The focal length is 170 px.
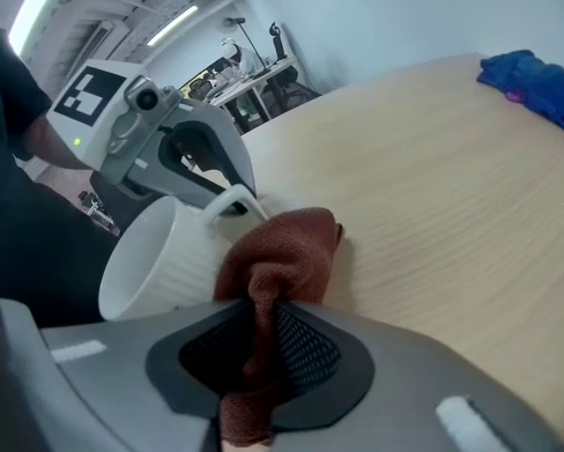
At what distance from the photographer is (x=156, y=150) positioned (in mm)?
111

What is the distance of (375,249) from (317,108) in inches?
12.86

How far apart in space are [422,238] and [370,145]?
0.14 metres

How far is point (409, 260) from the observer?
122 mm

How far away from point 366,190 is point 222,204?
0.14 metres

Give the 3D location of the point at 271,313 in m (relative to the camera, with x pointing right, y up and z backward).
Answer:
(-0.006, -0.057, -0.108)

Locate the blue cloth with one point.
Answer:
[529, 82]

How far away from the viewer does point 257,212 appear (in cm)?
12.8

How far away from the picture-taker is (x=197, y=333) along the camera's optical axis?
63mm

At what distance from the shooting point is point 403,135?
18.7 centimetres

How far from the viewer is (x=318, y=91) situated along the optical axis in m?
1.95

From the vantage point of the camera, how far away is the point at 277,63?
1.14 metres

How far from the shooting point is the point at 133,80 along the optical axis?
82 mm

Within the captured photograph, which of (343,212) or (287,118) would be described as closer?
(343,212)

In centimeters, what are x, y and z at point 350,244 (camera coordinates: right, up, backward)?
(6.1, -1.7, -15.0)

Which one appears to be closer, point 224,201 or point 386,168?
point 224,201

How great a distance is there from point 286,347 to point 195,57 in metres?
4.50

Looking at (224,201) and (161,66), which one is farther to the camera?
(161,66)

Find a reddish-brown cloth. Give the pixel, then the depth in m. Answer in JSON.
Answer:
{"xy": [281, 254], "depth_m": 0.116}
